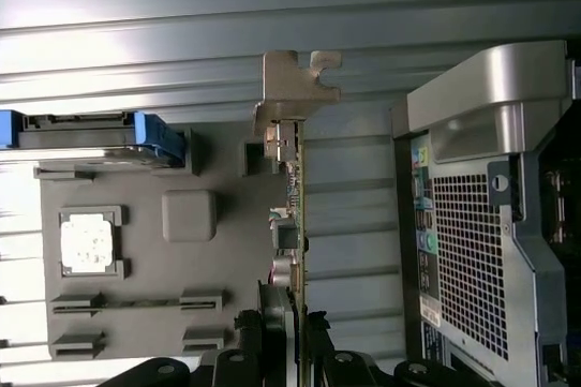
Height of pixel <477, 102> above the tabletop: 151 mm.
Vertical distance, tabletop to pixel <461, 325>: 85 mm.
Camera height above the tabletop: 381 mm.
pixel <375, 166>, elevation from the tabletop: 0 mm.
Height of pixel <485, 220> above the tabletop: 122 mm.
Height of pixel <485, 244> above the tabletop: 122 mm.
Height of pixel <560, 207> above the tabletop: 21 mm.
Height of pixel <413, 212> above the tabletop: 16 mm.
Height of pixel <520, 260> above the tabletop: 157 mm.
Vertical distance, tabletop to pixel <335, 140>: 0 mm.
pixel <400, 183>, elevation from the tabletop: 15 mm.
